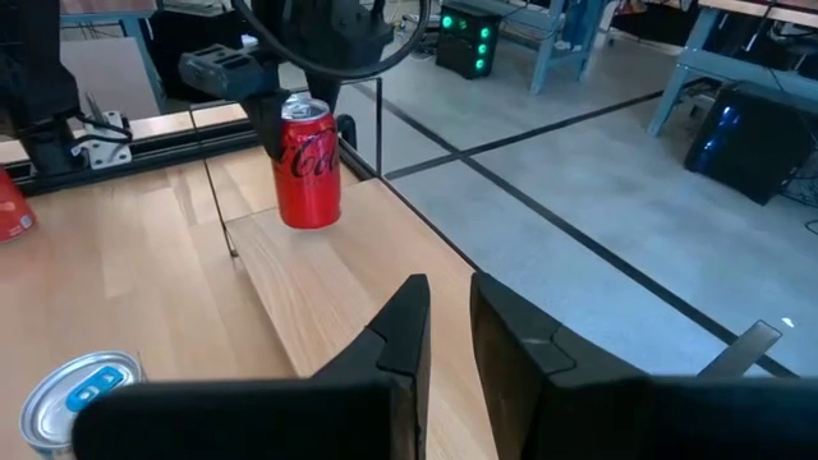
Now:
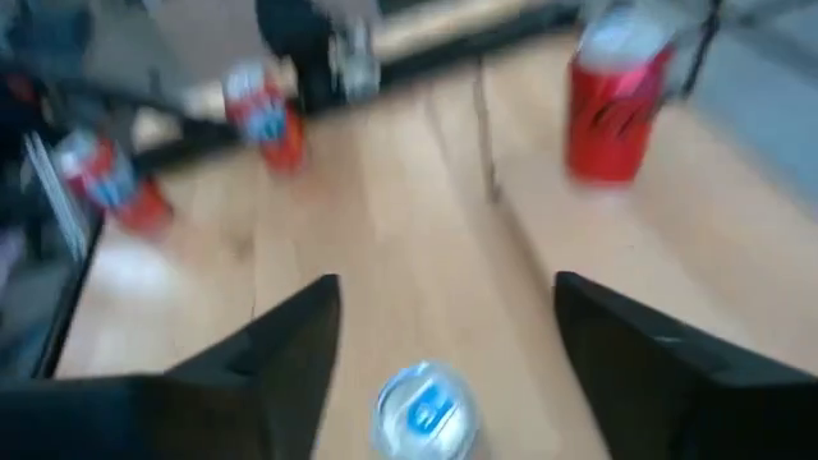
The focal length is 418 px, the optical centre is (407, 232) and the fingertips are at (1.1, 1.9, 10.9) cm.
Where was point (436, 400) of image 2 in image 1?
[104, 380]
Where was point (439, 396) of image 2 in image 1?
[107, 376]
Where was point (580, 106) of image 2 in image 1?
[281, 156]
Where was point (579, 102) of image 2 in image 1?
[280, 154]
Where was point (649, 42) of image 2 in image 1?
[322, 108]
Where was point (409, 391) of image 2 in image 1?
[76, 380]
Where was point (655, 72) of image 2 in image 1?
[327, 129]
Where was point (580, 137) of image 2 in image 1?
[286, 186]
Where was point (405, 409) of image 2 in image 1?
[65, 397]
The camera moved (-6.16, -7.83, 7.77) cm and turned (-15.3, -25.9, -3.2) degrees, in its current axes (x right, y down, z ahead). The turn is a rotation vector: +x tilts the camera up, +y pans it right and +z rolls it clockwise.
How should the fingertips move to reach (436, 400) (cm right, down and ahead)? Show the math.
In image 1: (104, 380)
Lens distortion: small
Without the rotation = (104, 380) rotated by (15.3, 25.9, 3.2) degrees = (337, 238)
Parallax in y = 238 − 400 = -162 px
Pixels from centre = 238 − 232 = 6 px
Depth = (focal length × move down − pixels from centre × move ahead) ÷ parallax = (418 × (-7.83) − 6 × 7.77) ÷ (-162) = (-3272.94 − 46.62) ÷ (-162) = -3319.56 ÷ (-162) = 20.5 cm
Right of the camera = (x − centre x) × depth ÷ focal length = (436 − 407) × 20.5 ÷ 418 = 1.4 cm
Down from the camera = (y − centre y) × depth ÷ focal length = (400 − 232) × 20.5 ÷ 418 = 8.2 cm
Offset = (right, down, depth) − fingertips = (1.4, 8.2, 20.5) − (1.1, 1.9, 10.9) = (0.3, 6.3, 9.6) cm
Would the fingertips close on that exact spot? no
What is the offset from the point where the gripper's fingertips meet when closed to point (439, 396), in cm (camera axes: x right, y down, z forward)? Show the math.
In image 1: (107, 376)
Lens distortion: small
Without the rotation = (107, 376) rotated by (15.3, 25.9, 3.2) degrees = (339, 235)
Parallax in y = 235 − 396 = -161 px
Pixels from centre = 235 − 232 = 3 px
Depth = (focal length × move down − pixels from centre × move ahead) ÷ parallax = (418 × (-7.83) − 3 × 7.77) ÷ (-161) = (-3272.94 − 23.31) ÷ (-161) = -3296.25 ÷ (-161) = 20.5 cm
Right of the camera = (x − centre x) × depth ÷ focal length = (439 − 407) × 20.5 ÷ 418 = 1.6 cm
Down from the camera = (y − centre y) × depth ÷ focal length = (396 − 232) × 20.5 ÷ 418 = 8.0 cm
Offset = (right, down, depth) − fingertips = (1.6, 8.0, 20.5) − (1.1, 1.9, 10.9) = (0.5, 6.1, 9.6) cm
Would the fingertips close on that exact spot? no
